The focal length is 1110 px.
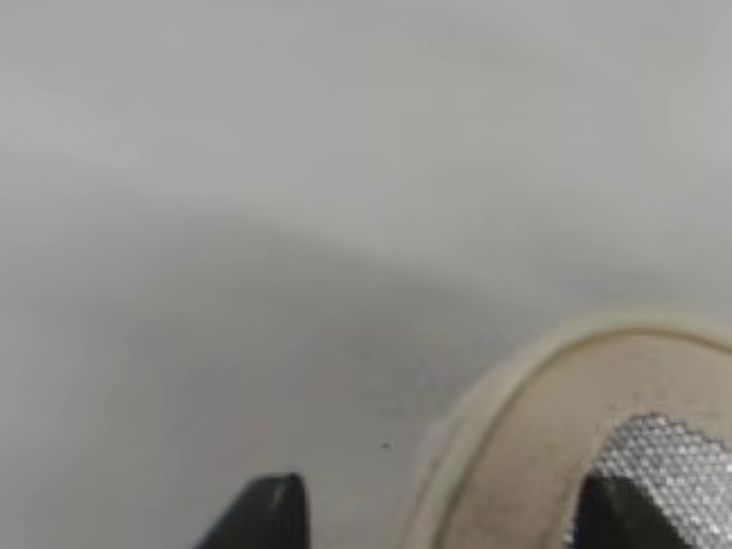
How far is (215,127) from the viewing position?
32.3 cm

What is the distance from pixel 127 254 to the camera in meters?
0.31

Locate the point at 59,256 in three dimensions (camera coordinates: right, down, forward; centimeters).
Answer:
(-8.5, -0.5, 31.3)

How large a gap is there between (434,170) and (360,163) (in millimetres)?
22

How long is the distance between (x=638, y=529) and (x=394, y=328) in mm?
205

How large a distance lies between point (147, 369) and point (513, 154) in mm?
119

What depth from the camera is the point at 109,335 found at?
12.05 inches

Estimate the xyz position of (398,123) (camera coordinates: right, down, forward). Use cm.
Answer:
(1.0, -4.4, 32.3)

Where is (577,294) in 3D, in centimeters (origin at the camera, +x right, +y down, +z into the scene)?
(5.9, 0.6, 30.7)

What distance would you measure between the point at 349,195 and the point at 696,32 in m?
0.12

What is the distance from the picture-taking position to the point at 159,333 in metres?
0.31

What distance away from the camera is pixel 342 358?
0.995 feet

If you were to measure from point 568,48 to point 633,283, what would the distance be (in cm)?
7.5

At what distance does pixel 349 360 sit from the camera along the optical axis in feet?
0.99

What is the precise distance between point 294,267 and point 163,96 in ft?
0.21

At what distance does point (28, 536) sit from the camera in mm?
291

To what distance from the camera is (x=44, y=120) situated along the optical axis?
32.5 cm

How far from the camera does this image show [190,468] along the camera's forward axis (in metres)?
0.30
